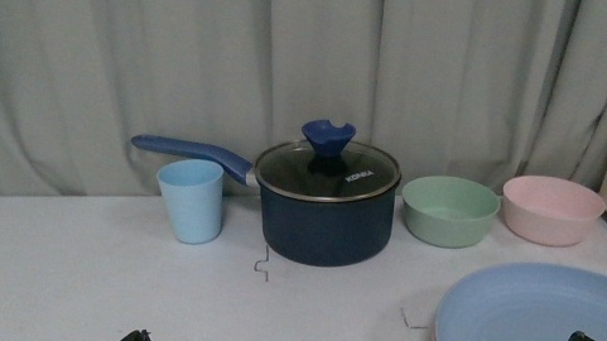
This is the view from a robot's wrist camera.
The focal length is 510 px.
Operator: The blue cup — how wide is it in reality? Roughly is fine. Use a full sentence.
Robot: A grasp on the blue cup requires a jaw opening of about 6 centimeters.
Operator: Quick one: depth of the blue cup? Roughly is fine. Use a full sentence.
Robot: Seen from the camera, the blue cup lies at a depth of 61 centimeters.
Operator: Need the blue cup's length. Roughly is fine. Use a full sentence.
Robot: At its longest, the blue cup measures roughly 10 centimeters.
Operator: Quick one: is the green bowl near (x=442, y=200) under 18 centimeters wide?
Robot: yep
